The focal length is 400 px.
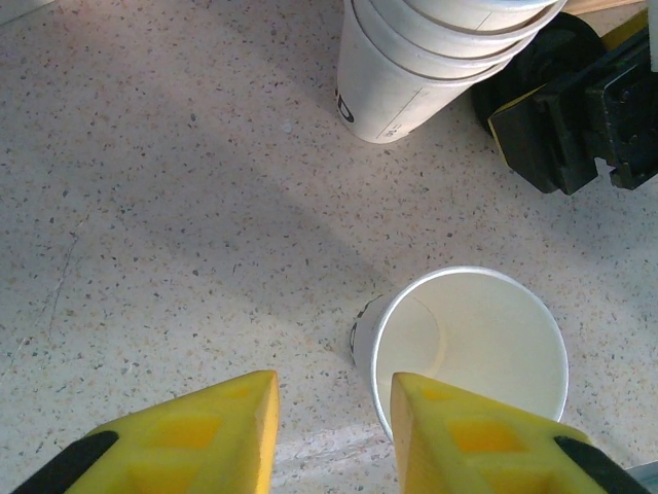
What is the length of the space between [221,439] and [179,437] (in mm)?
13

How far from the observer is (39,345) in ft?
0.796

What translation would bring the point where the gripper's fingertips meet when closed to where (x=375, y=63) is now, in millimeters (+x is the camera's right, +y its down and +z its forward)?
(20, -119, 91)

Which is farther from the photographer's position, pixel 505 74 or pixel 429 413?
pixel 505 74

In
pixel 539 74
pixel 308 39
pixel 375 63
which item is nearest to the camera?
pixel 375 63

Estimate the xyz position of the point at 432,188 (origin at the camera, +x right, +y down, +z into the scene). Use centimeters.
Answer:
(7.5, -4.2, 28.9)

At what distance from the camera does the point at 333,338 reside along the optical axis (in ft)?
0.878

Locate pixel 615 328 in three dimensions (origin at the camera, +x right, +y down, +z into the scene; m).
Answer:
(0.214, 0.062, 0.296)

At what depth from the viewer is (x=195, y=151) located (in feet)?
0.882

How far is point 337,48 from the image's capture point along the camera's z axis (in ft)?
0.955

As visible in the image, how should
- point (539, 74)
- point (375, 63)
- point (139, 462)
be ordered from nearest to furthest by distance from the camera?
1. point (139, 462)
2. point (375, 63)
3. point (539, 74)

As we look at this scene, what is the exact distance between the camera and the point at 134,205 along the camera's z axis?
0.851 feet

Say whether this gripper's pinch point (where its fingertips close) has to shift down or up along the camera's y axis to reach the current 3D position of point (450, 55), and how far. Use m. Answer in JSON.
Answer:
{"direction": "up", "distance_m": 0.113}

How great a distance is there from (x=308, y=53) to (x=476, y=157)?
0.145m

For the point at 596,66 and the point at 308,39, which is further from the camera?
the point at 308,39

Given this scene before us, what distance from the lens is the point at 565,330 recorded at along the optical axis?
0.291 meters

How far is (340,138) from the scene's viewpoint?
28.4cm

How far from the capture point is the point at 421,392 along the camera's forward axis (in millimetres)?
78

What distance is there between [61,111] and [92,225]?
0.259 feet

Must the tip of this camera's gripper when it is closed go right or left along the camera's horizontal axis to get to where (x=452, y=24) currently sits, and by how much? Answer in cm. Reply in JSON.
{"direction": "right", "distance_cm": 4.5}

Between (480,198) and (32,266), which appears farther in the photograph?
(480,198)

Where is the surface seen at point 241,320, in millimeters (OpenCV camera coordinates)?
(-57, 48, 261)

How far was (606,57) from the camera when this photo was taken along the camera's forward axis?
186 millimetres

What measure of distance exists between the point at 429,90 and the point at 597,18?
0.245 metres

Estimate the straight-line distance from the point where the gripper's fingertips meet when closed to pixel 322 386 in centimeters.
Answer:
18.0

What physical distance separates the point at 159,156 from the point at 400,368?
21.5 centimetres

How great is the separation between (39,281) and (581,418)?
0.378 m
